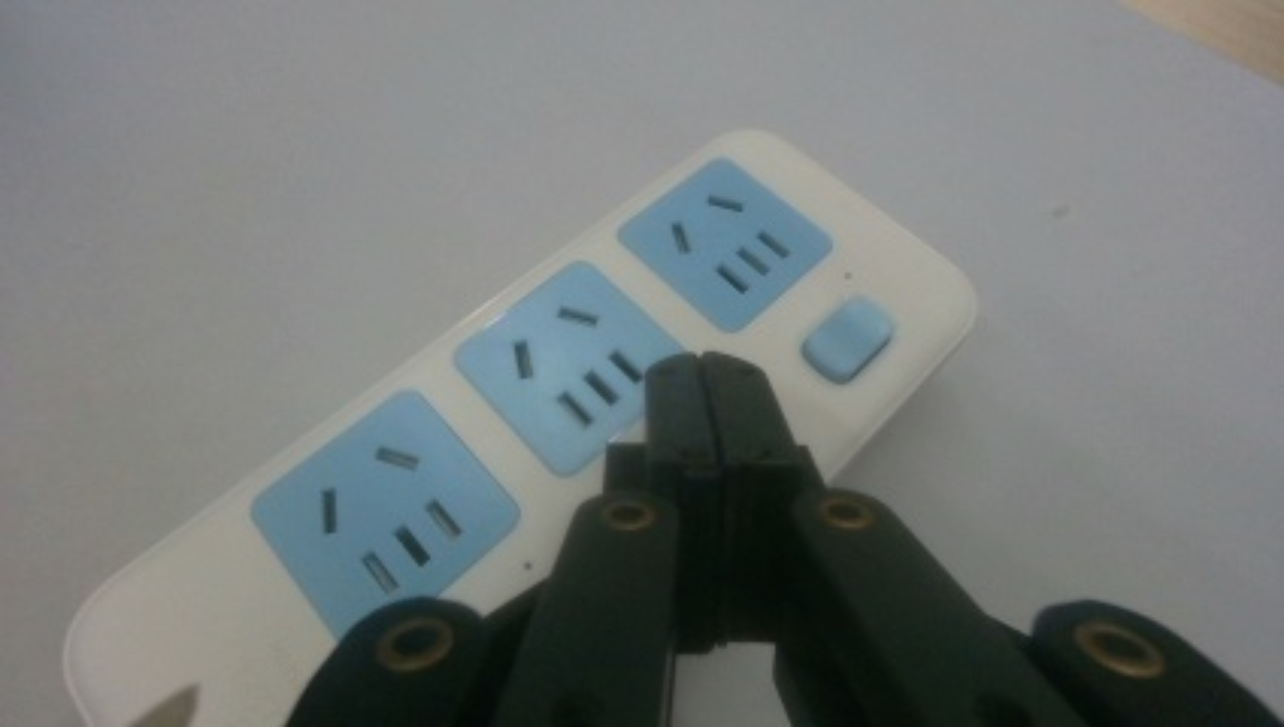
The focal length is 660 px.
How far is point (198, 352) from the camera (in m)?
0.16
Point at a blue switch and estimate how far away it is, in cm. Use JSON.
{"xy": [849, 340], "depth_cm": 12.8}
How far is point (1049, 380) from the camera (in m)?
0.16
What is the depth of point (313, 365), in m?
0.16
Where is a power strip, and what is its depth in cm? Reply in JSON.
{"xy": [752, 265], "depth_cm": 13.6}
